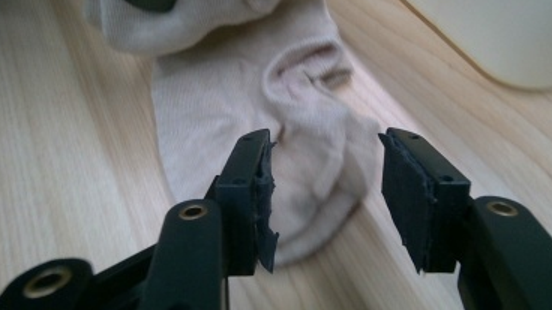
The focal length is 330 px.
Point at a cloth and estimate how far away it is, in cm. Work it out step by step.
Position in the image: (245, 42)
Edge pixels: (158, 135), (345, 59)
Span in the image = √((345 - 158)² + (135 - 59)²) = 202 px
Actual span ≈ 8.3 cm
Depth = focal length × actual span / span in the image = 330 × 8.3 / 202 = 13.6 cm
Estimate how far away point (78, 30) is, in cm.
17.2
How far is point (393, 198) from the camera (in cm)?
8.8
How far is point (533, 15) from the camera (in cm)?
11.0
